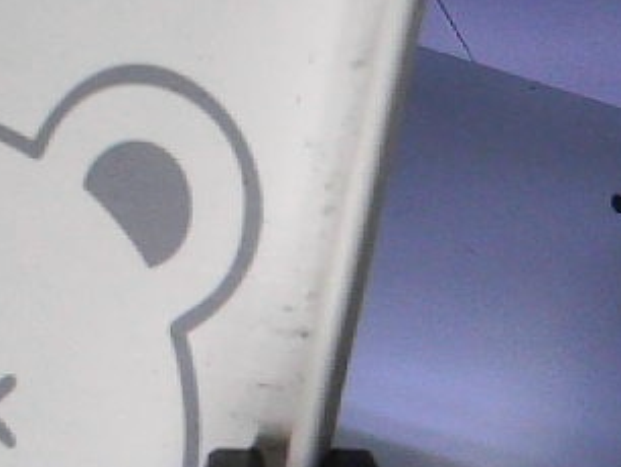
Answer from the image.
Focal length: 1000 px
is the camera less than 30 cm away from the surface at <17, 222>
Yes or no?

Yes

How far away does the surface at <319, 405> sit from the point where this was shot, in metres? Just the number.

0.121

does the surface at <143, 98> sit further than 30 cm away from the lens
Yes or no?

No

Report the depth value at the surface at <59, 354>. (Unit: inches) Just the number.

5.4

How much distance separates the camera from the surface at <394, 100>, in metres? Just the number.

0.116

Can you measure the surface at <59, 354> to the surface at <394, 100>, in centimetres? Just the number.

5.9

